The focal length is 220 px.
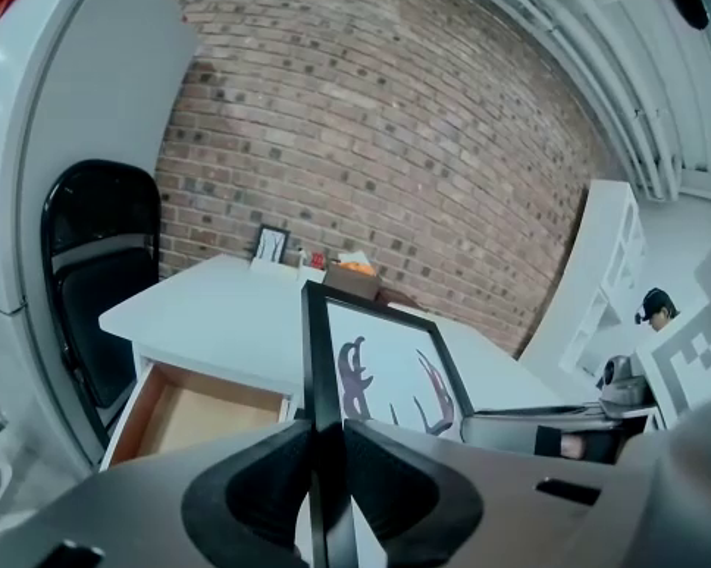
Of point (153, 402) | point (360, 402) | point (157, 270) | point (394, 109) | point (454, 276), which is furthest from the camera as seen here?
point (454, 276)

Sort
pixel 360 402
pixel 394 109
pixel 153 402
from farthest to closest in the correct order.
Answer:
pixel 394 109, pixel 153 402, pixel 360 402

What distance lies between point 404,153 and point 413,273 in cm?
48.6

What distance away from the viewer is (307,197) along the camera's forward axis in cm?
77.1

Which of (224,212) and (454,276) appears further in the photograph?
(454,276)

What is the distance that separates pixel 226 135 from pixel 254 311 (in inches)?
26.44

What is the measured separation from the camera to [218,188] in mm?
681

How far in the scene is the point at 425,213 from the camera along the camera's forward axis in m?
0.891

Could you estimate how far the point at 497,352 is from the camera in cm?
80.3

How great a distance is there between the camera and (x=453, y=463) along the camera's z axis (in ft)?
0.185

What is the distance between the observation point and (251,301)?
18.11 inches

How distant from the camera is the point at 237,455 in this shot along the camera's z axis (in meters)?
0.056

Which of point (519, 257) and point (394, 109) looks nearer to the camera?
point (394, 109)

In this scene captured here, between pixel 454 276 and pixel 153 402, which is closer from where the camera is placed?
pixel 153 402

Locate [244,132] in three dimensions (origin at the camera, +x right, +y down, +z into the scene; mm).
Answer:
(-370, -544, 650)

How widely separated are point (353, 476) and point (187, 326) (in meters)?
0.337

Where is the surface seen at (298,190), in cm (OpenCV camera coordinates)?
(-19.6, -34.2, 75.7)

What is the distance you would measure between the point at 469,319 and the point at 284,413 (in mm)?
1039

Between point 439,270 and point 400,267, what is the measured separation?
0.644 ft

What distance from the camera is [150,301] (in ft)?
0.980

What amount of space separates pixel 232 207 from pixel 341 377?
0.804 m

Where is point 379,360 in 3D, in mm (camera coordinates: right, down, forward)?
(17, 51, 143)

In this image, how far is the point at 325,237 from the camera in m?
0.827
